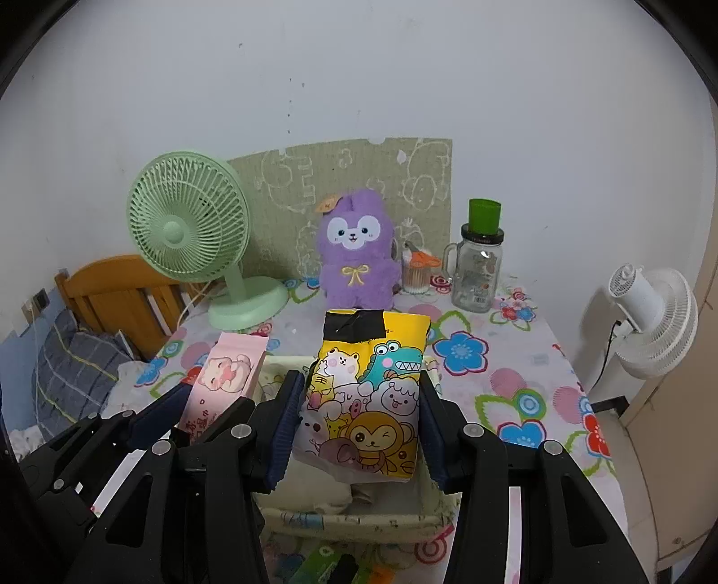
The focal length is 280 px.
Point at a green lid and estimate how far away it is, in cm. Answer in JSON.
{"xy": [484, 211], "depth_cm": 36.2}
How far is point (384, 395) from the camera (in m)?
0.100
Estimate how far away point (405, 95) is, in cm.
37.8
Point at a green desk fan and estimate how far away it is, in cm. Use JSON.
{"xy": [188, 214], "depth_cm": 30.6}
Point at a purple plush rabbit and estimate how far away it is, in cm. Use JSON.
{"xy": [360, 274], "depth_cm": 44.4}
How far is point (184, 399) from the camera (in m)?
0.133
